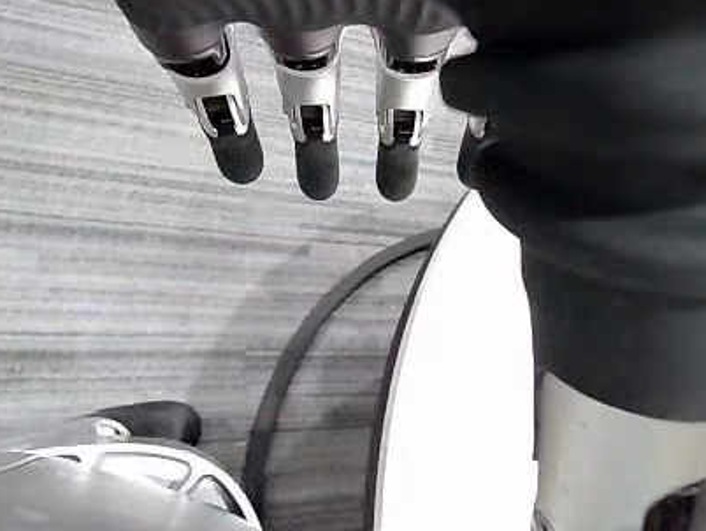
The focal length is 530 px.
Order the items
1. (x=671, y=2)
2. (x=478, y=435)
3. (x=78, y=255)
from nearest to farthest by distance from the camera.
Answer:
1. (x=671, y=2)
2. (x=478, y=435)
3. (x=78, y=255)

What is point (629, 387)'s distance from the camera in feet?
0.208

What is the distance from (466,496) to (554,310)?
0.229 m

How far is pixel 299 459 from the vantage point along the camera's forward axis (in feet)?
1.905

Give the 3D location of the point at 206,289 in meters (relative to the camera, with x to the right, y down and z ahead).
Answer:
(-0.164, 0.028, 0.602)

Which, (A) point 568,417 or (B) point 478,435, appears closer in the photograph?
(A) point 568,417

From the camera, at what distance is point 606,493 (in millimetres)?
73

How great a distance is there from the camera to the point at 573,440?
0.238ft

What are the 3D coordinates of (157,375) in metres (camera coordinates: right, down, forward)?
(-0.208, 0.118, 0.564)

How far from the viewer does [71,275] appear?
1.855 ft

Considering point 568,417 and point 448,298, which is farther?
point 448,298

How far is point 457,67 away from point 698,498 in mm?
67

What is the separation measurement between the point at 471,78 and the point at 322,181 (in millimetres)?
147

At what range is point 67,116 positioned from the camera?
604 mm

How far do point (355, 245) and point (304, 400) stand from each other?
0.204 metres

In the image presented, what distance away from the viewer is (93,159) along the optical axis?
601mm

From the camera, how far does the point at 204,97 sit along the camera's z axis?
155 millimetres

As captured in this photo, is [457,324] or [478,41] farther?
[457,324]

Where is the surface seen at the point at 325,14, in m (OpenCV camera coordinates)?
(-0.004, -0.040, 0.090)

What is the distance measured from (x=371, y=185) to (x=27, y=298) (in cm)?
40.9

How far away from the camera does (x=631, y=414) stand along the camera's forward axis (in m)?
0.065

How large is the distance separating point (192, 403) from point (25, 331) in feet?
0.578

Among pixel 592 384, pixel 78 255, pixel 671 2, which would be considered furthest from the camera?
pixel 78 255
